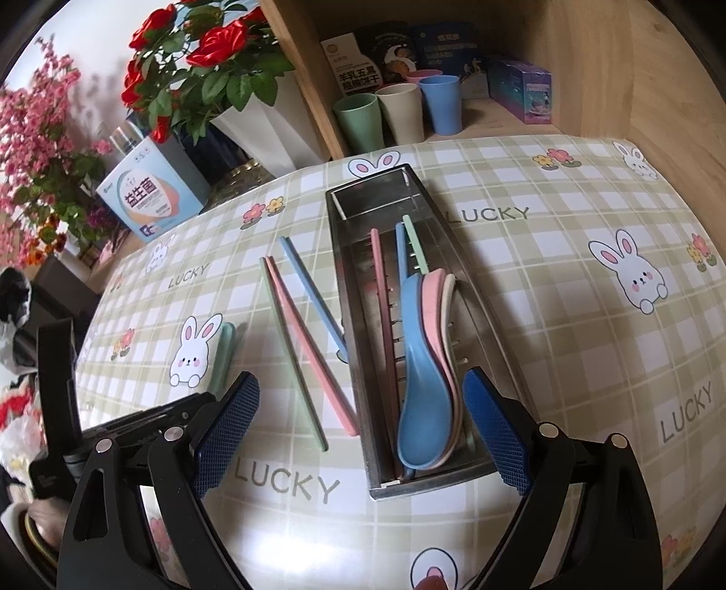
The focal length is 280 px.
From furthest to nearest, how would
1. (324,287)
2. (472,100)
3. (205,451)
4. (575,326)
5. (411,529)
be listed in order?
1. (472,100)
2. (324,287)
3. (575,326)
4. (411,529)
5. (205,451)

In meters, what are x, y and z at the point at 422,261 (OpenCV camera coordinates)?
(0.056, -0.035, 0.238)

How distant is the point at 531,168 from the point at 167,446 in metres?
0.410

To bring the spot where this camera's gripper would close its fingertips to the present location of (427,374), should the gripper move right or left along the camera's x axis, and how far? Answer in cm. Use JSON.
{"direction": "right", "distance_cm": 4.1}

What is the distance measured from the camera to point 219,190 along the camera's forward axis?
1.923 ft

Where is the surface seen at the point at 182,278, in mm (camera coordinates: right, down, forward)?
(-272, -36, 372)

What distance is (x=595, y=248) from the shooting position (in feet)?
0.637

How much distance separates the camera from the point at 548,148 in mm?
293

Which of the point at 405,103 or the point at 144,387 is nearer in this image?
the point at 144,387

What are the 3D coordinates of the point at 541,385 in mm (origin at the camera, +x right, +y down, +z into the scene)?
(124, 57, 155)

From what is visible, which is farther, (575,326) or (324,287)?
(324,287)

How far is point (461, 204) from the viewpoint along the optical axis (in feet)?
0.899

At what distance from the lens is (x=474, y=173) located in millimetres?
299

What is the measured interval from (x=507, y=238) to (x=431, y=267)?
0.268ft

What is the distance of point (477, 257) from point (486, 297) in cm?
8.0

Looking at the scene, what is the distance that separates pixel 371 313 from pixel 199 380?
0.192 m

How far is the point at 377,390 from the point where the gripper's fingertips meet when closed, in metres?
0.063

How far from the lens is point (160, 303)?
0.360 m

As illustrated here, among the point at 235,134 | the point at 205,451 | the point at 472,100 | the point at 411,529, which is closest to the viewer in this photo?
the point at 205,451

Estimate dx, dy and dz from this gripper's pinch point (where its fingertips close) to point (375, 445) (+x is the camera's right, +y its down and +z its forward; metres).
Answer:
(0.008, 0.042, 0.010)

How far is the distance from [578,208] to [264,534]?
0.426 m

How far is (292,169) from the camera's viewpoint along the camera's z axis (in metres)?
0.427

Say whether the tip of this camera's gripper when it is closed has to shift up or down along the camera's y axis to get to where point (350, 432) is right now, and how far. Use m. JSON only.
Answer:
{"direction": "down", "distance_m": 0.055}

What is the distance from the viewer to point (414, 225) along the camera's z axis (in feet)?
0.897

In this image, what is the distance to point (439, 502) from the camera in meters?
0.139

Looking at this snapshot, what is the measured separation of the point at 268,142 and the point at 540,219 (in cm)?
38.8

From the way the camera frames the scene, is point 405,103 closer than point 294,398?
No
